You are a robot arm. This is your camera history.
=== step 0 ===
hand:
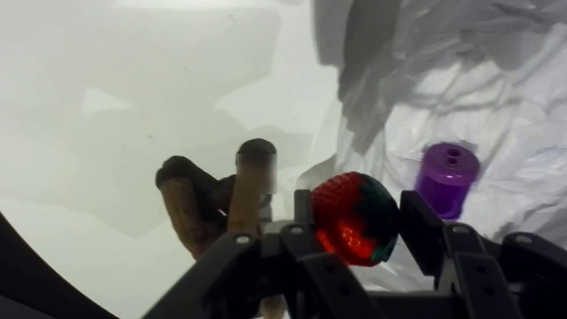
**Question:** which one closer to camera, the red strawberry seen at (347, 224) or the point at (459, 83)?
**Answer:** the red strawberry seen at (347, 224)

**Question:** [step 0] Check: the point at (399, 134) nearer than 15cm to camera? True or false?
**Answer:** false

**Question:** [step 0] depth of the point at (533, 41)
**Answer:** 22.8cm

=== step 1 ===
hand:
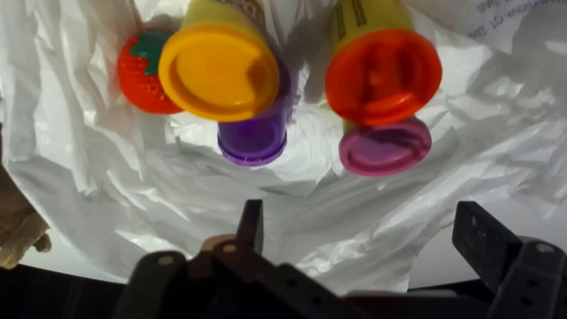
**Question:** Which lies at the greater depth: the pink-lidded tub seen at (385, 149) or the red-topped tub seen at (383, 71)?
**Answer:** the pink-lidded tub

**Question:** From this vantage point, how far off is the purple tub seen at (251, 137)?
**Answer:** 21.8cm

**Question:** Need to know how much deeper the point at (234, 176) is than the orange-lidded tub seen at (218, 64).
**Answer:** 15.5cm

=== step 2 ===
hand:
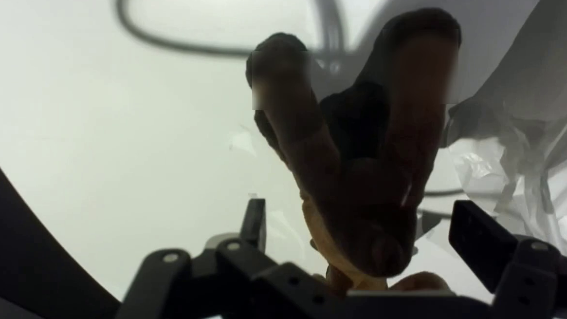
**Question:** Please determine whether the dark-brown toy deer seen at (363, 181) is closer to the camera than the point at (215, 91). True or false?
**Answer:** true

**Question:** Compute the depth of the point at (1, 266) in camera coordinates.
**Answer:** 158.0cm

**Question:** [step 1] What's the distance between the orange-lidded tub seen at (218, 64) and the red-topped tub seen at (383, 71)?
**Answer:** 7.2cm

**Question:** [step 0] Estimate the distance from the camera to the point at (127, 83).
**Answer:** 28.3cm

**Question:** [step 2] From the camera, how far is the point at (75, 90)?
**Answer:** 21.9cm

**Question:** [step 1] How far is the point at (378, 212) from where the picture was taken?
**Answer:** 25.4cm

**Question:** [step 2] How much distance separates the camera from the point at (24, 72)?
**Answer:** 21.4cm

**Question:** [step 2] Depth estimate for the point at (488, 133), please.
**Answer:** 20.5cm

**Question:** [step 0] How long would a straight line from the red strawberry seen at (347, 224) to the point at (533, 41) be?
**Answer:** 18.5cm

